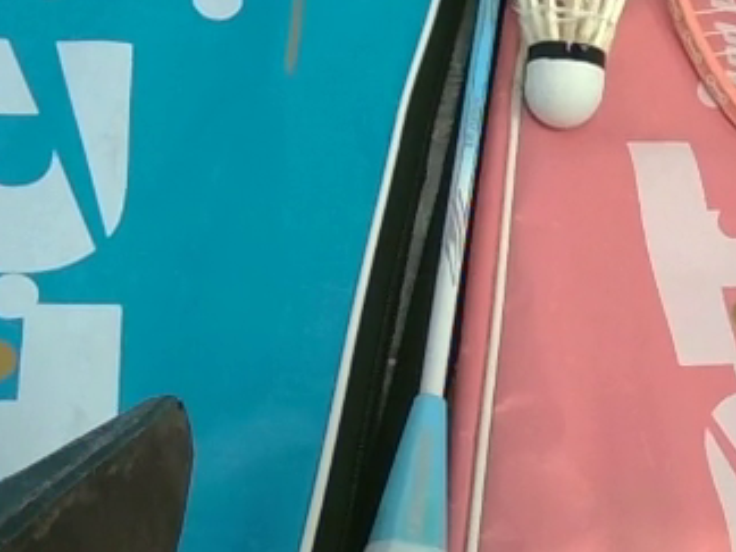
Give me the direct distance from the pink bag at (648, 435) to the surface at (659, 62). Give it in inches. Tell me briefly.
Estimated: 5.6 in.
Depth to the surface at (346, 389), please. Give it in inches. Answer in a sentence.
That's 10.9 in.
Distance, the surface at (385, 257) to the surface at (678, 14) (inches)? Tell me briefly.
5.9 in or so.
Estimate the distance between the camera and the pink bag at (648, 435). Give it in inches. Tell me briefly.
11.5 in from the camera.
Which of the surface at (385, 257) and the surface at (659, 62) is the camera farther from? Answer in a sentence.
The surface at (659, 62) is more distant.
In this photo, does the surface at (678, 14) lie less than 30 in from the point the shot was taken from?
Yep.
